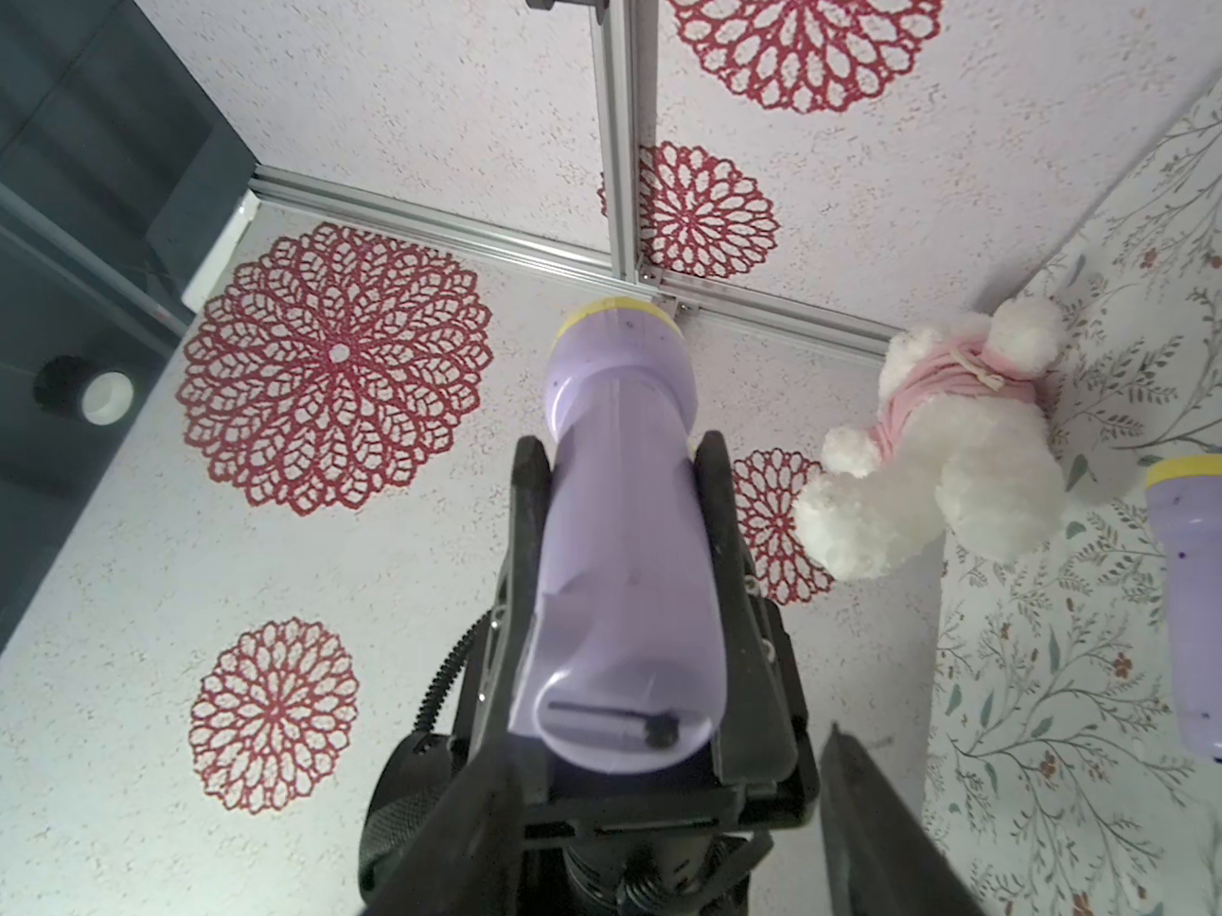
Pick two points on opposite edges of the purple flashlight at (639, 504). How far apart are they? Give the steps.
True span ≈ 10.9 cm
Opposite edges: (610, 772), (661, 310)
Span in the image = sqrt((661 - 610)^2 + (772 - 310)^2) = 465 px
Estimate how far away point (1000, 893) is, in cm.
43.0
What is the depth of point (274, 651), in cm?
67.1
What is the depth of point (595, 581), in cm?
10.9
